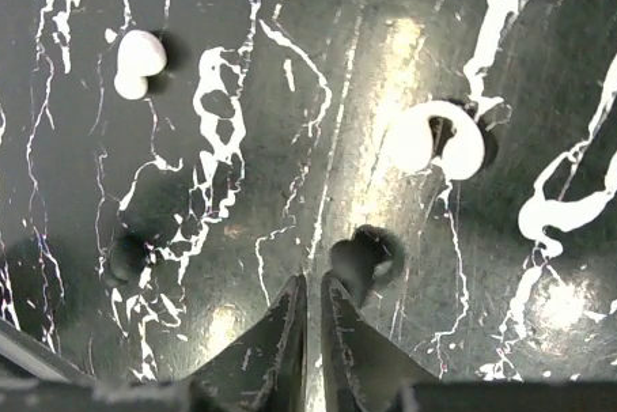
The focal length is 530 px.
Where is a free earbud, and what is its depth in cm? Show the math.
Position in the image: (409, 136)
Opposite edges: (389, 130), (484, 146)
Apparent span = √((484 − 389)² + (146 − 130)²) = 96 px
Actual span ≈ 2.9 cm
Depth = focal length × actual span ÷ apparent span = 530 × 2.9 ÷ 96 = 16.0 cm
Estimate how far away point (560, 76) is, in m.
0.15
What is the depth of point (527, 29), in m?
0.15
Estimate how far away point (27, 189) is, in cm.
28.8
